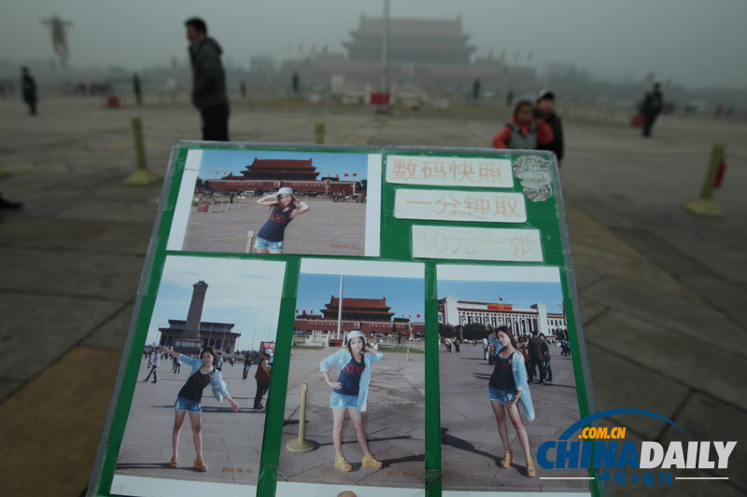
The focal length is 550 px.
[request] The handwritten chinese sign at 450,171: how long? Report lengths in cm. Digits only.
[reply] 10.7
[request] To grasp the laminated photo at 203,380, what opening width is needed? Report lengths in cm. Digits only.
[reply] 9.5
[request] The white paper sign at 460,206 from the laminated photo at 203,380, distance? Report lengths in cm. Digits only.
[reply] 24.5
[request] How far is the handwritten chinese sign at 450,171 from where the picture was taken? Report lengths in cm. Digits only.
[reply] 47.0
[request] what is distance of the laminated photo at 203,380 to the camera
Report lengths in cm. Digits only.
[reply] 41.1
